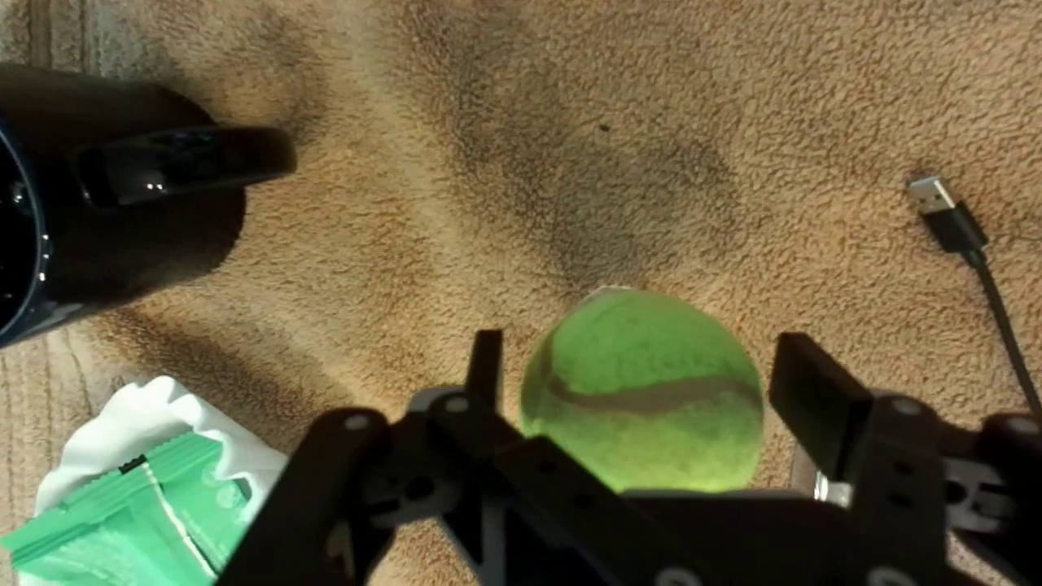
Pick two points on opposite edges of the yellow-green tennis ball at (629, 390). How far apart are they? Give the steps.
Real size ~ 5.8 cm
Edge pixels: (523, 387), (762, 394)
Apparent size = sqrt((762 - 523)**2 + (394 - 387)**2) = 239 px
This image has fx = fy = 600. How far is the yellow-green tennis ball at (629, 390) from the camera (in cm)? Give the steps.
Depth = focal length * real size / apparent size = 600 * 5.8 / 239 = 14.6 cm
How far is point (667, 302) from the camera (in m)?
0.16
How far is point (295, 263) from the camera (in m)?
0.24
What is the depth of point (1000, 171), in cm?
21.4
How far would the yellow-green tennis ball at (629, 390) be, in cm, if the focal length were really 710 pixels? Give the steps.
Depth = focal length * real size / apparent size = 710 * 5.8 / 239 = 17.2 cm
